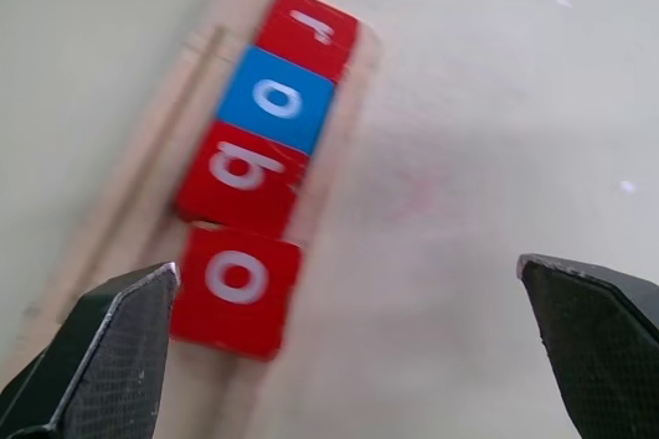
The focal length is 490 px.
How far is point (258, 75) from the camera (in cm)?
15.5
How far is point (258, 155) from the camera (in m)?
0.145
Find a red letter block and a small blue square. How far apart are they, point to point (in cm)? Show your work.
Red letter block: pixel (237, 274), depth: about 13.0 cm
Small blue square: pixel (276, 98), depth: about 15.5 cm
Difference across the image: about 5.5 cm
Depth difference = 15.5 - 13.0 = 2.5 cm
Distance = sqrt(difference across the image^2 + depth difference^2) = sqrt(5.5^2 + 2.5^2) = 6.0 cm
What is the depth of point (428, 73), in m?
0.180
